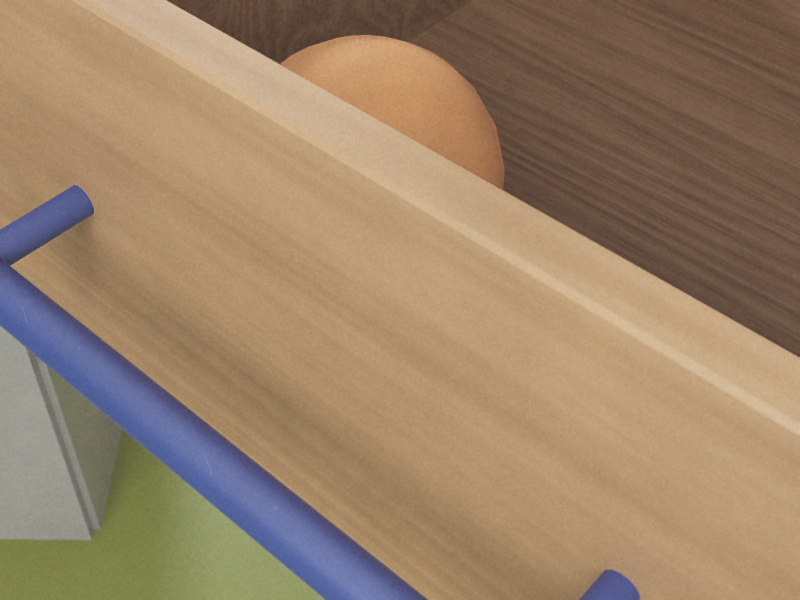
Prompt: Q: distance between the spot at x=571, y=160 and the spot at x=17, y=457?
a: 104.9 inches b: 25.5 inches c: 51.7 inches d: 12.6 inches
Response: d: 12.6 inches

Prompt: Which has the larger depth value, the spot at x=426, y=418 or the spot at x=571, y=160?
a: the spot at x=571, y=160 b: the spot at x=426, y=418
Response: a: the spot at x=571, y=160

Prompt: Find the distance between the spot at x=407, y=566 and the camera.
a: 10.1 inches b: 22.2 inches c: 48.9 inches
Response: a: 10.1 inches

